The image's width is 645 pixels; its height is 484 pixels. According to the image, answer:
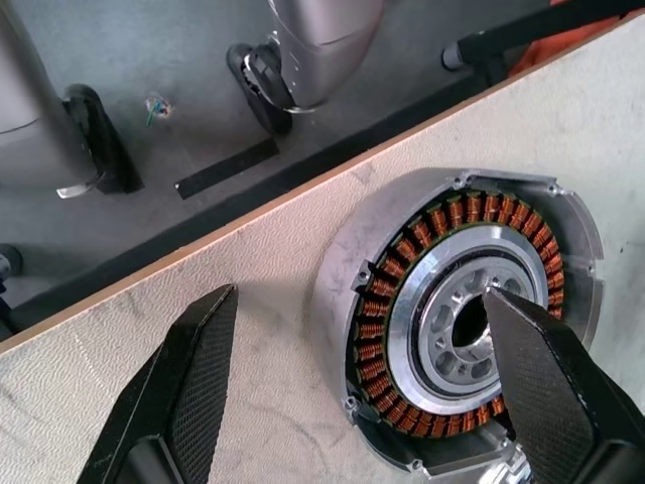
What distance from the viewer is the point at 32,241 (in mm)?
686

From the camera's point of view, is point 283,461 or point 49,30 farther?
point 49,30

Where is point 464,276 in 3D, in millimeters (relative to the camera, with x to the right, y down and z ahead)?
(42, 10, 114)

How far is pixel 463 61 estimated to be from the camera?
3.021ft

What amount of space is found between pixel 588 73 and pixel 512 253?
92 millimetres

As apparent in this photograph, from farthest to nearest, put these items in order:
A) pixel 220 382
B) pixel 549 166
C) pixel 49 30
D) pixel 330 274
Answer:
pixel 49 30 > pixel 549 166 > pixel 330 274 > pixel 220 382

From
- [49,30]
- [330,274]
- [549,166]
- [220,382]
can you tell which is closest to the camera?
[220,382]

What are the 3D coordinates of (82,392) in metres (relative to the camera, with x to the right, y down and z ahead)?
(-0.060, 0.038, 0.100)

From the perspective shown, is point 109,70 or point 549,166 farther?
point 109,70

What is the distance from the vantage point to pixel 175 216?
2.501 feet

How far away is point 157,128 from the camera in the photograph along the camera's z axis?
28.63 inches

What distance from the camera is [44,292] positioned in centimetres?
71.1

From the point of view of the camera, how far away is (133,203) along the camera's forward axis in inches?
28.75

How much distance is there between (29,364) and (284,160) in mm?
780

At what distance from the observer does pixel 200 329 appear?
7.9 centimetres

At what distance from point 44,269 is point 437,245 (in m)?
0.786

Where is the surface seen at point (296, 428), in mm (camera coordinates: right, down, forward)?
(-7, 60, 127)

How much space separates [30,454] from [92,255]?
709 mm

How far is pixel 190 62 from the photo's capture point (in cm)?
73.5

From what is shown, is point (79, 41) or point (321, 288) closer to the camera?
point (321, 288)

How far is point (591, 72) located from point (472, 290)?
0.111 meters

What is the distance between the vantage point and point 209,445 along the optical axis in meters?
0.077
